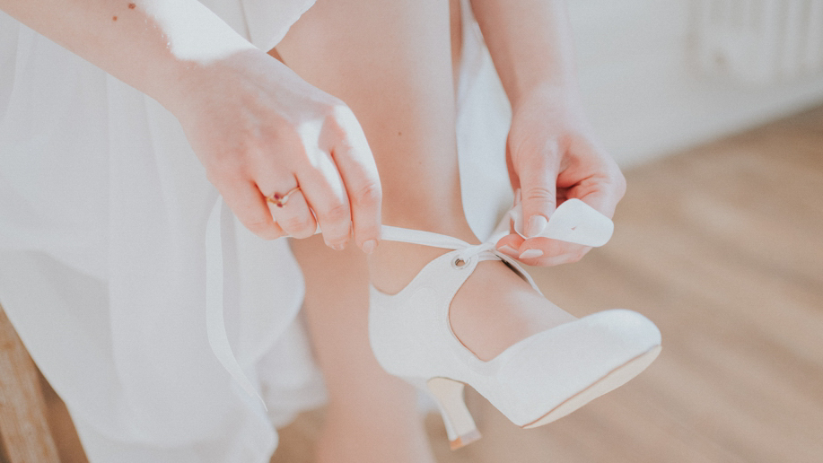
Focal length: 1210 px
closer one (the white satin shoe, the wooden stool leg near (25,432)): white satin shoe
